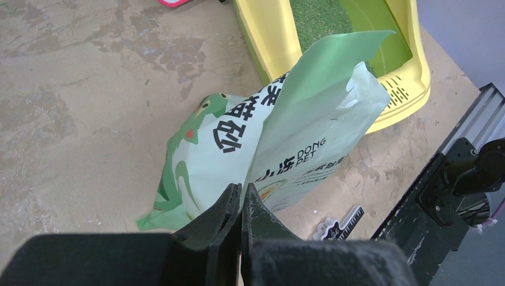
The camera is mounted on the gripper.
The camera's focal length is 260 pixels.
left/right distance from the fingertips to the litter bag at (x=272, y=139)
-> 1.6 centimetres to the right
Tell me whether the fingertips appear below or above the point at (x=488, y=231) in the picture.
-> above
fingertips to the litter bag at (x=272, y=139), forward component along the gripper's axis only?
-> 1.3 centimetres
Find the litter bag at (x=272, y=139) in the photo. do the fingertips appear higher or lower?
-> lower
